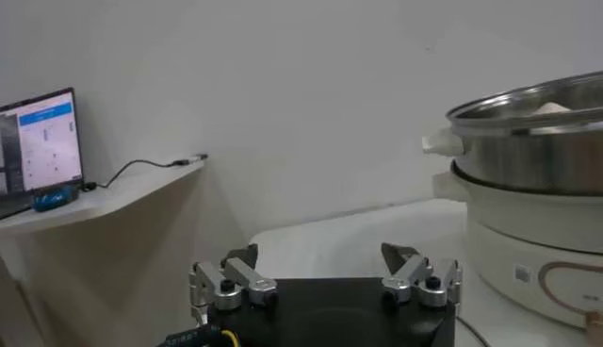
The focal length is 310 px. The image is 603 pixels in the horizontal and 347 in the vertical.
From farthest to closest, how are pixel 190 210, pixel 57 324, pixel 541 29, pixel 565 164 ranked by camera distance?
pixel 57 324, pixel 190 210, pixel 541 29, pixel 565 164

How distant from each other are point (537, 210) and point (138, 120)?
0.813 metres

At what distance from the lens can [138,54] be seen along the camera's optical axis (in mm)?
724

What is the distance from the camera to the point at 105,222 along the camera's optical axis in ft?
2.795

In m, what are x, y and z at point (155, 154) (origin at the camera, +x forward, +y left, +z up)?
(0.782, 0.377, 0.056)

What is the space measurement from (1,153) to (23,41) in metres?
0.291

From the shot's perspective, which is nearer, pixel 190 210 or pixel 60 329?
pixel 190 210

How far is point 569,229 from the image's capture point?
273 millimetres

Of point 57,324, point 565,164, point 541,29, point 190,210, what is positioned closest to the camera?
point 565,164

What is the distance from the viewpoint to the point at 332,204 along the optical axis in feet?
2.471

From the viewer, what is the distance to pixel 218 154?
759 mm

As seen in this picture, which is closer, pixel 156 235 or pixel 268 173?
pixel 268 173

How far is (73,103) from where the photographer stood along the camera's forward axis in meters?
0.760

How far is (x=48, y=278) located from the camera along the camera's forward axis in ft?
3.057

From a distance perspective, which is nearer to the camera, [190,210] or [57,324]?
[190,210]

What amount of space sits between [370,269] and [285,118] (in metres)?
0.386

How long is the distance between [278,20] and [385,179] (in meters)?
0.425

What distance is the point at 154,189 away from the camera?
56.5 centimetres

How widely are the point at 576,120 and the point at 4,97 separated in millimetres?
1160

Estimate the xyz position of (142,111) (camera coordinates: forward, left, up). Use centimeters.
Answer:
(75.9, 39.9, 15.9)

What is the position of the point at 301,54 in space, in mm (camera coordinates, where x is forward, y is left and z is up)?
(674, 8, 266)

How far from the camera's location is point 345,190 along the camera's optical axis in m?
0.740

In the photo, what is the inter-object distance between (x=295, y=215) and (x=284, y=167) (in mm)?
125
